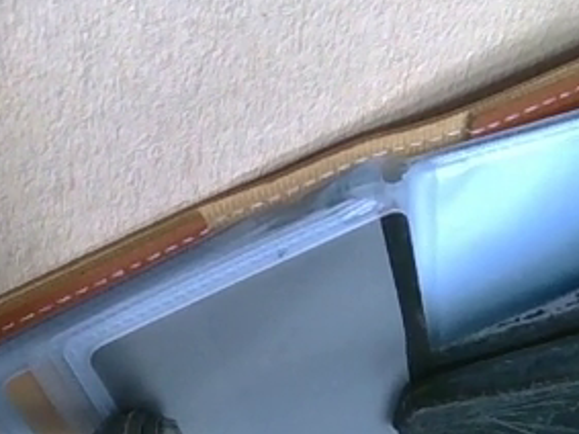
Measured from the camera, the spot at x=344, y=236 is 14.2 centimeters away.
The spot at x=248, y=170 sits 13.5 centimeters from the camera.
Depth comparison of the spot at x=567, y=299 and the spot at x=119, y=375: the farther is the spot at x=567, y=299.
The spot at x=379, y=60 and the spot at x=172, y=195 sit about 3.6 centimeters from each other.
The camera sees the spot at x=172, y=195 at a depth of 13.1 centimeters.
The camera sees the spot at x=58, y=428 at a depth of 14.1 centimeters.
